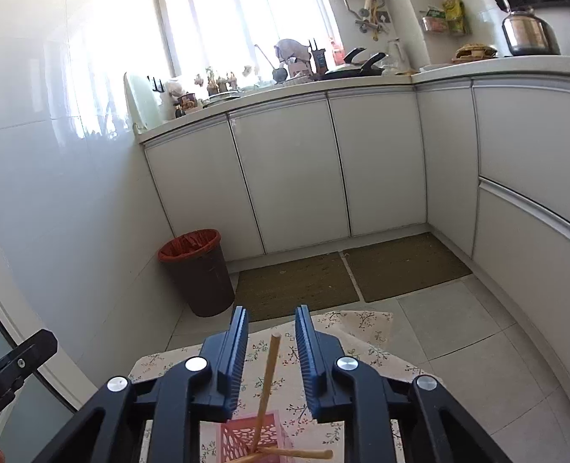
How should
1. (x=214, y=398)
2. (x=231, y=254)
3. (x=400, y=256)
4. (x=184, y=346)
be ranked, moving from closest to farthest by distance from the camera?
(x=214, y=398)
(x=184, y=346)
(x=400, y=256)
(x=231, y=254)

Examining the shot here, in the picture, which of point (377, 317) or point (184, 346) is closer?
point (377, 317)

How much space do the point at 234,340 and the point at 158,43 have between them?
189.2cm

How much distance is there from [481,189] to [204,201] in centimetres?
108.9

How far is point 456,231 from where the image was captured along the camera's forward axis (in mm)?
906

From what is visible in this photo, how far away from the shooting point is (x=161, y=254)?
0.935 m

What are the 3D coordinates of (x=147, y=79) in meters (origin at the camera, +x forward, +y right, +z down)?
(1.058, -0.697, -0.812)

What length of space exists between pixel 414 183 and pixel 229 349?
120.3cm

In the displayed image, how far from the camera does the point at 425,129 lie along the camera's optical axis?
96.0 centimetres

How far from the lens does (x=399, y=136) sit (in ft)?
3.278

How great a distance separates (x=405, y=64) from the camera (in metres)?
1.182

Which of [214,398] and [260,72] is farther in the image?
[260,72]

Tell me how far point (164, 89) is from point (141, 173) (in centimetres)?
68.4

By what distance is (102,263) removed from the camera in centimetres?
64.2

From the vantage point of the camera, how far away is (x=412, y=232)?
1210 mm

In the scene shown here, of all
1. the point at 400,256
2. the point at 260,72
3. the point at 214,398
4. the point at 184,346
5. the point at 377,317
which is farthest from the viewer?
the point at 260,72

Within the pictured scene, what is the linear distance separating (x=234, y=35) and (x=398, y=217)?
1521 millimetres

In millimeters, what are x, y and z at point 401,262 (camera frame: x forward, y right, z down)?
(1057, 511, 128)

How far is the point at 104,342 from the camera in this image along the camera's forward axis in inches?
22.08

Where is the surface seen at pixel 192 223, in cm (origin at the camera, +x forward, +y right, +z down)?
(114.1, -42.3, -4.3)

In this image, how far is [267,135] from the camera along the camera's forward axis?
0.998m

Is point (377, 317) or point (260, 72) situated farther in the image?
point (260, 72)

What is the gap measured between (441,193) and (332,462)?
41.58 inches
